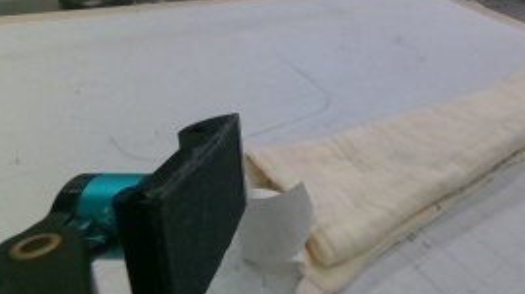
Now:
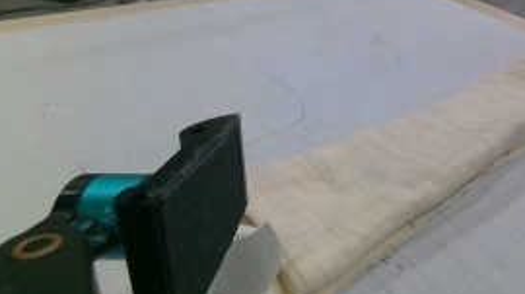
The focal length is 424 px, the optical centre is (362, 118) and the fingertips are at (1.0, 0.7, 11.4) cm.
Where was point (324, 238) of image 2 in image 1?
[352, 212]
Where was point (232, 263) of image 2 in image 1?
[263, 222]
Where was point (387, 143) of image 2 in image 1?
[413, 129]
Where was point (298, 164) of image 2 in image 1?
[325, 144]
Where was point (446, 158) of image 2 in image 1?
[471, 143]
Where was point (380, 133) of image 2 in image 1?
[405, 120]
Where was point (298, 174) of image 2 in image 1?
[325, 152]
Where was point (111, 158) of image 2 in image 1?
[142, 134]
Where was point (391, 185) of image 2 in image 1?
[417, 166]
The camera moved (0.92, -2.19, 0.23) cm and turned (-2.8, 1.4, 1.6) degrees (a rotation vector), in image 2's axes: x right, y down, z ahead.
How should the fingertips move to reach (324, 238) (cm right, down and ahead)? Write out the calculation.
In image 1: (352, 212)
Lens distortion: small
Corrected for the turn = (352, 212) rotated by (2.8, -1.4, -1.6) degrees = (344, 191)
Shift in y = 191 - 238 = -47 px
Pixels from centre = 191 - 118 = 73 px
Depth = (focal length * move down - pixels from centre * move ahead) / shift = (424 * (-2.19) - 73 * 0.23) / (-47) = (-928.56 - 16.79) / (-47) = -945.35 / (-47) = 20.1 cm
Right of the camera = (x - centre x) * depth / focal length = (324 - 362) * 20.1 / 424 = -1.8 cm
Down from the camera = (y - centre y) * depth / focal length = (238 - 118) * 20.1 / 424 = 5.7 cm
Offset = (right, down, depth) - fingertips = (-1.8, 5.7, 20.1) - (1.0, 0.7, 11.4) = (-2.8, 5.0, 8.7) cm
Between the fingers? no
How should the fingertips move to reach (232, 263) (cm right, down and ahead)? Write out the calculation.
In image 1: (263, 222)
Lens distortion: small
Corrected for the turn = (263, 222) rotated by (2.8, -1.4, -1.6) degrees = (256, 204)
Shift in y = 204 - 263 = -59 px
Pixels from centre = 204 - 118 = 86 px
Depth = (focal length * move down - pixels from centre * move ahead) / shift = (424 * (-2.19) - 86 * 0.23) / (-59) = (-928.56 - 19.78) / (-59) = -948.34 / (-59) = 16.1 cm
Right of the camera = (x - centre x) * depth / focal length = (232 - 362) * 16.1 / 424 = -4.9 cm
Down from the camera = (y - centre y) * depth / focal length = (263 - 118) * 16.1 / 424 = 5.5 cm
Offset = (right, down, depth) - fingertips = (-4.9, 5.5, 16.1) - (1.0, 0.7, 11.4) = (-5.9, 4.8, 4.7) cm
Between the fingers? no
